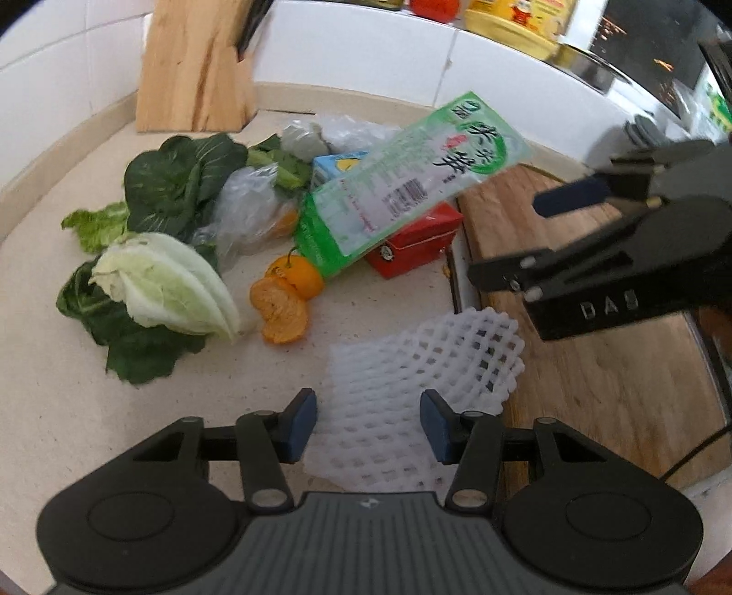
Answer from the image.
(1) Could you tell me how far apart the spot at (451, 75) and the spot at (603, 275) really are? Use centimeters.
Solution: 41.4
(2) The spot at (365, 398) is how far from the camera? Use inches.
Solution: 6.3
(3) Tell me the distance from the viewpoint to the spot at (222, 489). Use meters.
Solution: 0.130
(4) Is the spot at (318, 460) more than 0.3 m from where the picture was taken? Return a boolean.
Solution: False
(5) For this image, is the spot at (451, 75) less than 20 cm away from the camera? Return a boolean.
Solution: False
